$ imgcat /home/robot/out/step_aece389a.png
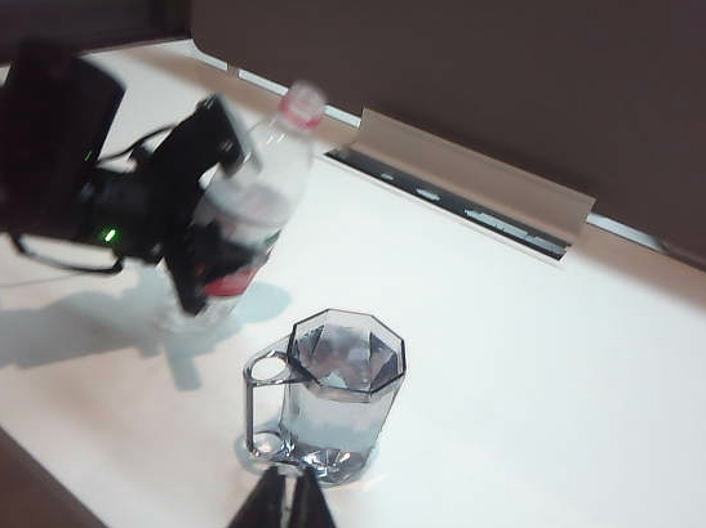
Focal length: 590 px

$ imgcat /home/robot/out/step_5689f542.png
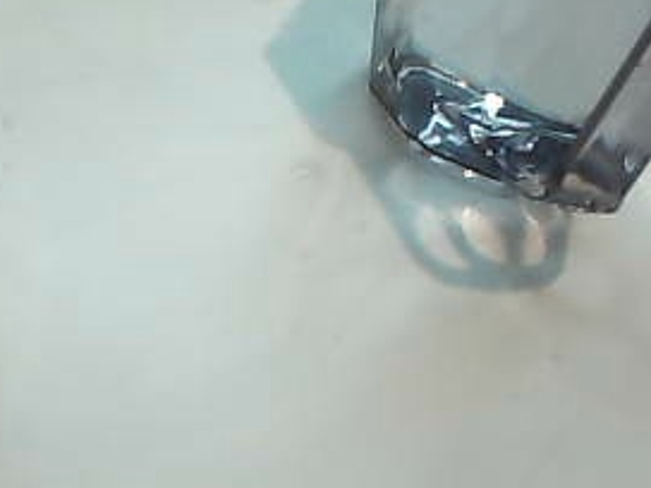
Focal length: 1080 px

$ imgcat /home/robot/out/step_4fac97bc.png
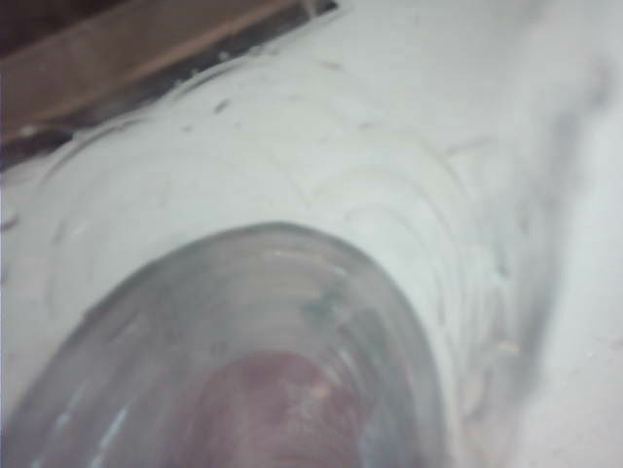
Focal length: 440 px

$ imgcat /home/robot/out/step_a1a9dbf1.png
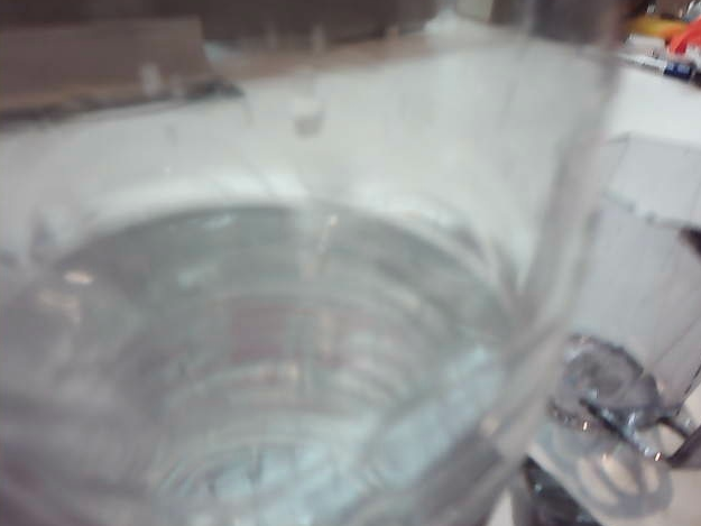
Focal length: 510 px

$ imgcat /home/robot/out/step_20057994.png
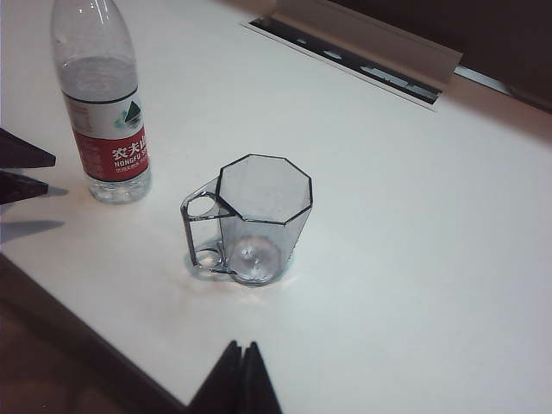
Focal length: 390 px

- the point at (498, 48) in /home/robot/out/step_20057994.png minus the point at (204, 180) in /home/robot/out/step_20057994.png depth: 21 centimeters
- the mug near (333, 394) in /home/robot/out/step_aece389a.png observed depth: 36 centimeters
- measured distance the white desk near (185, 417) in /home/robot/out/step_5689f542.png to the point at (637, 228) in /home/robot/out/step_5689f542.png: 13 centimeters
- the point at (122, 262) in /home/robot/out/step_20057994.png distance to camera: 37 centimeters
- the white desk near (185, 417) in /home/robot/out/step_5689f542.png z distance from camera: 20 centimeters
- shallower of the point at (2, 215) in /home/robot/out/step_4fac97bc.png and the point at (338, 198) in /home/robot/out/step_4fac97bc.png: The point at (338, 198) in /home/robot/out/step_4fac97bc.png
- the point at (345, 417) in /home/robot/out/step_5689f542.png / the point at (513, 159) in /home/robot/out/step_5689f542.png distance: 8 centimeters
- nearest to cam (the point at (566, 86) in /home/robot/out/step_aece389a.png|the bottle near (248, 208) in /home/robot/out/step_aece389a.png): The bottle near (248, 208) in /home/robot/out/step_aece389a.png
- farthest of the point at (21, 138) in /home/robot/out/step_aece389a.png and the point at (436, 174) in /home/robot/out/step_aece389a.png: The point at (436, 174) in /home/robot/out/step_aece389a.png
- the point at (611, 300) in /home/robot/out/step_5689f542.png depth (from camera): 25 centimeters
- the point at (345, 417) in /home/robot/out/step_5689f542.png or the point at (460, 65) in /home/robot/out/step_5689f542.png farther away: The point at (460, 65) in /home/robot/out/step_5689f542.png
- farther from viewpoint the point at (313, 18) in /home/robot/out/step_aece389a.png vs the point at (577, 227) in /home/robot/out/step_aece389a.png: The point at (313, 18) in /home/robot/out/step_aece389a.png
